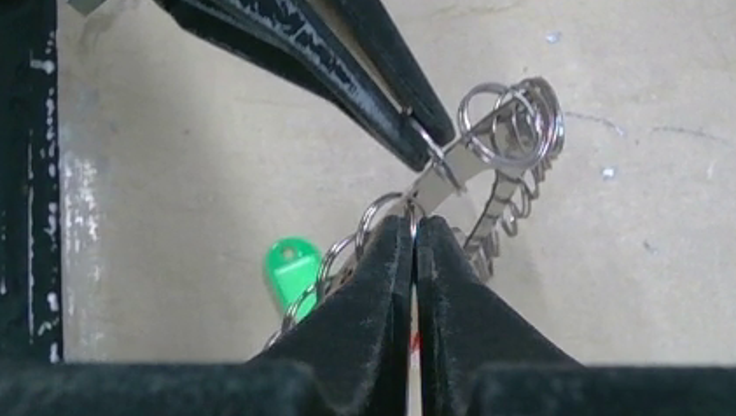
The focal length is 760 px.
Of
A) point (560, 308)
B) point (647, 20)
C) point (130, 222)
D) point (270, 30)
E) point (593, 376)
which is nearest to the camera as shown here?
point (593, 376)

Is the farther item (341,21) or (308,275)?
(308,275)

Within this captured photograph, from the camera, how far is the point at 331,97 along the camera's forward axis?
17.1cm

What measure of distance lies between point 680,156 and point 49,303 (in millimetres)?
268

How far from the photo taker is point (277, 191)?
324 millimetres

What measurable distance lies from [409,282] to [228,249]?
211 millimetres

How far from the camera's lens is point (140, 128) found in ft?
1.107

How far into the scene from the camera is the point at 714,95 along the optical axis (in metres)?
0.331

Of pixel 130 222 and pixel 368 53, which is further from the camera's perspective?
pixel 130 222

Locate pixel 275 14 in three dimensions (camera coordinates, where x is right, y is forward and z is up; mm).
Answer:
(-18, 145, 37)

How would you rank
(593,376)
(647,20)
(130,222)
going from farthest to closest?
(647,20) > (130,222) > (593,376)

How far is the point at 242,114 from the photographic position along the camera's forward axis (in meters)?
0.338

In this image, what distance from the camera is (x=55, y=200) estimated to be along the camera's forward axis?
1.069 feet

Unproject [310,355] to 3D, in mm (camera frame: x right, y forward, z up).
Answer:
(-6, 82, -15)

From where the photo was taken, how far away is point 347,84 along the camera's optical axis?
15.5 cm

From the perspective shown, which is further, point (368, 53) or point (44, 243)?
point (44, 243)

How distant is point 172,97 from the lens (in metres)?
0.342

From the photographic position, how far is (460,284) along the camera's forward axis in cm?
10.6

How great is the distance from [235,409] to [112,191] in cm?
31.1

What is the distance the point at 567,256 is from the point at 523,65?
0.091 meters

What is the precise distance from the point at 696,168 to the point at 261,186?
7.37 inches

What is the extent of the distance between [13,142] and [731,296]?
307 millimetres

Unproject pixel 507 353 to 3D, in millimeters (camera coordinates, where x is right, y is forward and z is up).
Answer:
(15, 81, -15)
